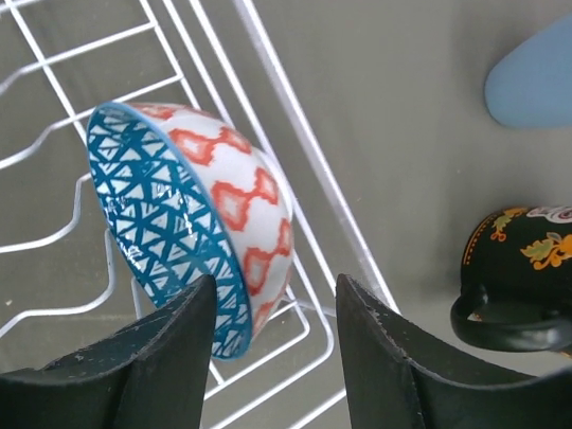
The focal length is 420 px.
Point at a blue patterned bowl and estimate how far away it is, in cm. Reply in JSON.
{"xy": [166, 228], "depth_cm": 19.8}
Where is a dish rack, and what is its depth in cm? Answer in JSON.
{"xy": [30, 6], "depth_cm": 22.9}
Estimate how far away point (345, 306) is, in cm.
12.5
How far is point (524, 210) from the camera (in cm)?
30.1
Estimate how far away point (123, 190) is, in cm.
19.5
